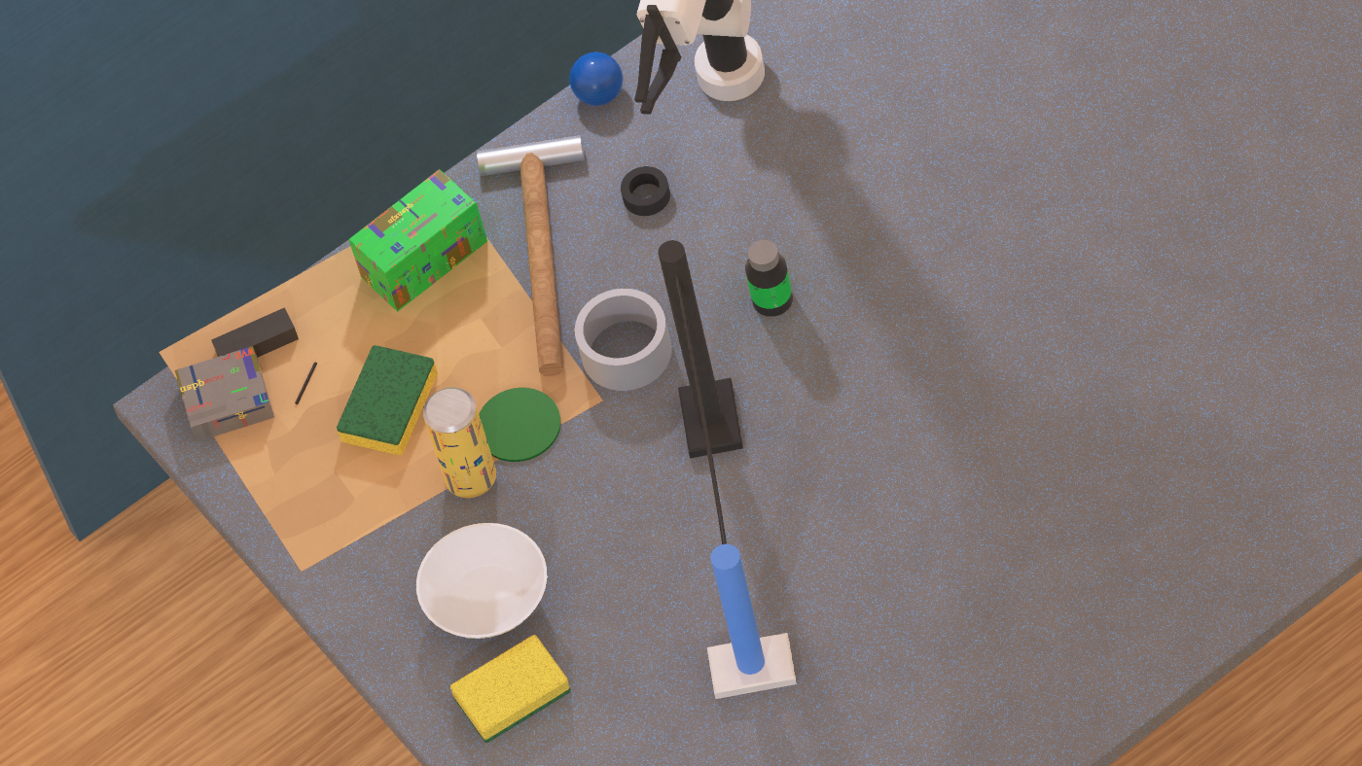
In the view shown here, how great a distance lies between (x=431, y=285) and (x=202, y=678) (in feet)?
2.689

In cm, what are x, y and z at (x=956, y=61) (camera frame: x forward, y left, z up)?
(509.4, -29.1, 33.9)

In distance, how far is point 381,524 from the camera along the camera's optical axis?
487.6 cm

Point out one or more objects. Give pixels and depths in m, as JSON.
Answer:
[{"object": "ball", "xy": [595, 79], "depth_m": 5.080}, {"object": "box", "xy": [224, 394], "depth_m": 4.950}]

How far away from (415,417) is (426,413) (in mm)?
151

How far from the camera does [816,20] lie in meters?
5.147

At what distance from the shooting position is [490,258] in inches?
198.24

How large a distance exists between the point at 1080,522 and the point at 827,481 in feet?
0.849

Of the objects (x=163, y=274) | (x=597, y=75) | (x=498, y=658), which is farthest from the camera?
(x=163, y=274)

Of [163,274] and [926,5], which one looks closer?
[926,5]

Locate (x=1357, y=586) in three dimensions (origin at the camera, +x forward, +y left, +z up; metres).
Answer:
(5.509, -0.771, -0.232)

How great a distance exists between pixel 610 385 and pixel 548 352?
0.073m

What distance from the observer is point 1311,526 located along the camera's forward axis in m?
4.735

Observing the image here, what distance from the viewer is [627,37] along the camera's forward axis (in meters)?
5.805

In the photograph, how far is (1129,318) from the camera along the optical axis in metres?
4.893

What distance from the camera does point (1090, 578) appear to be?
473.5 centimetres

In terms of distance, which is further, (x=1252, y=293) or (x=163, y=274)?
(x=163, y=274)

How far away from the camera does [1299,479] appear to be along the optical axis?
4765 mm
